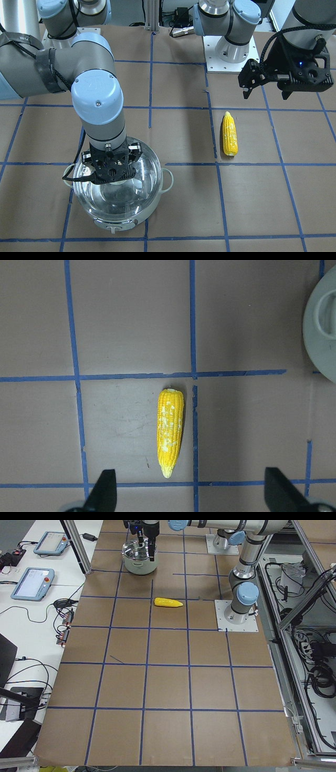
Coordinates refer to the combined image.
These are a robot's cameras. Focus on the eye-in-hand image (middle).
Q: How far is the spot at (318, 362) from the corn at (171, 433) in inches?
A: approx. 11.6 inches
Q: What depth would a depth sensor at the camera report for the corn at (171, 433) in inches?
A: approx. 17.7 inches
Q: i need the depth for the spot at (94, 458)
Use inches.
A: approx. 20.3 inches
Q: What depth would a depth sensor at the camera report for the spot at (311, 449) in inches?
A: approx. 19.8 inches
